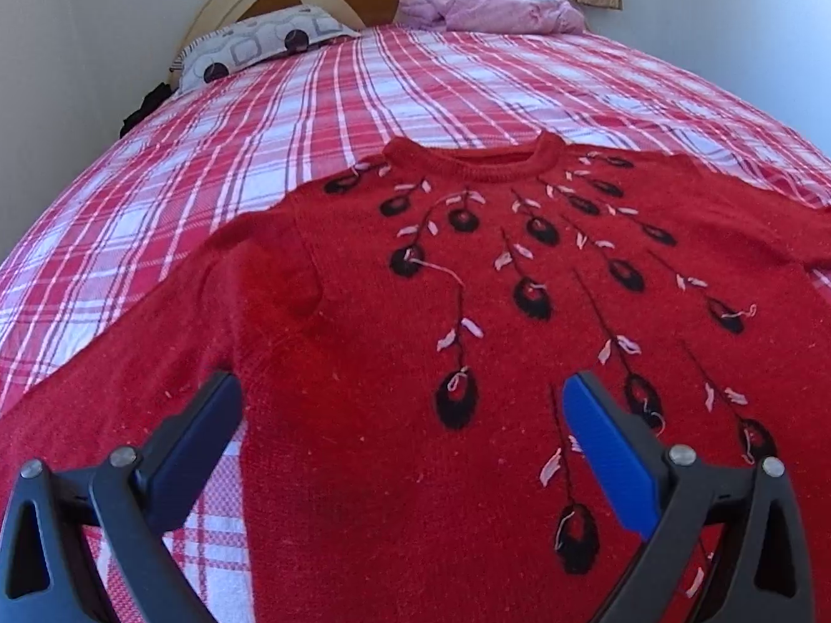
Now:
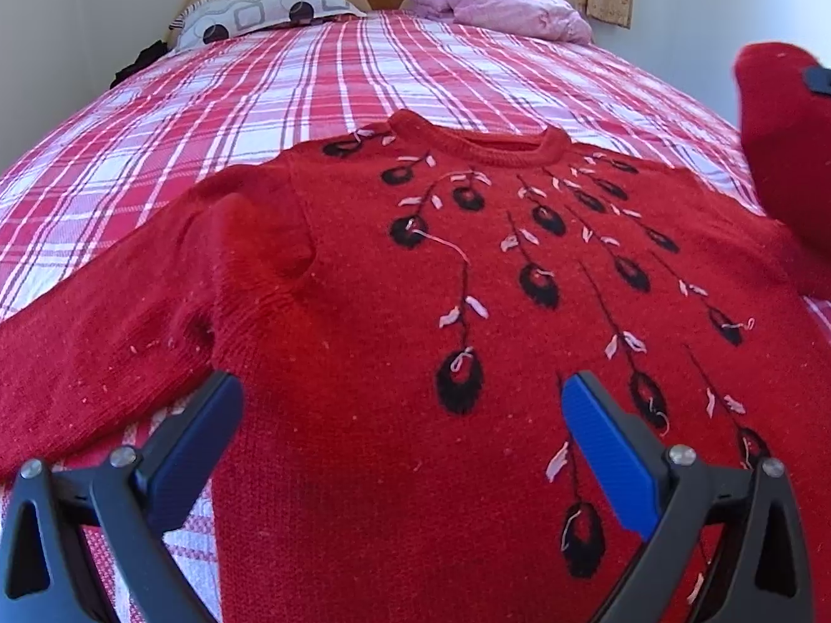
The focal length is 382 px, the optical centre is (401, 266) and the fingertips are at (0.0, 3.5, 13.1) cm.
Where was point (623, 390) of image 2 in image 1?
[618, 393]
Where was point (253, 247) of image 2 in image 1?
[266, 292]
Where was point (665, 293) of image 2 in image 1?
[661, 290]
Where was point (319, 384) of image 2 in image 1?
[330, 412]
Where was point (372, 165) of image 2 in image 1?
[371, 198]
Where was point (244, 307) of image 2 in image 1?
[259, 349]
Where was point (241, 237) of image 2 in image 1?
[254, 285]
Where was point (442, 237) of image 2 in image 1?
[439, 263]
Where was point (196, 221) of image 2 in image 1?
[214, 271]
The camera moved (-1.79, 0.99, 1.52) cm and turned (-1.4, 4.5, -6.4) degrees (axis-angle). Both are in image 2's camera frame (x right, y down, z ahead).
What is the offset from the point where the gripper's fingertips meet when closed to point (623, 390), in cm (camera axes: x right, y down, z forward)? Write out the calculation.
Same point in image 1: (618, 393)
Lens distortion: too large to triangulate
Depth by eye ~ 14.0 cm
Right of the camera ~ 9.7 cm
Down from the camera ~ 5.4 cm
Offset = (right, down, depth) - fingertips = (9.7, 5.4, 14.0) - (0.0, 3.5, 13.1) = (9.7, 1.9, 0.9) cm
Between the fingers? no
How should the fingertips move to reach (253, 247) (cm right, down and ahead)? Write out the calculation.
Same point in image 1: (266, 292)
Lens distortion: small
Without the rotation = (266, 292) rotated by (1.4, -4.5, 6.4) degrees = (230, 266)
Disparity in x = 230 - 253 = -23 px
Pixels from centre = 230 - 401 = -171 px
Depth = (focal length * move right - pixels from centre * move ahead) / disparity = (382 * (-1.79) - (-171) * 1.52) / (-23) = (-683.78 - (-259.92)) / (-23) = -423.86 / (-23) = 18.4 cm
Right of the camera ~ -7.5 cm
Down from the camera ~ -1.0 cm
Offset = (right, down, depth) - fingertips = (-7.5, -1.0, 18.4) - (0.0, 3.5, 13.1) = (-7.5, -4.5, 5.3) cm
Between the fingers? no
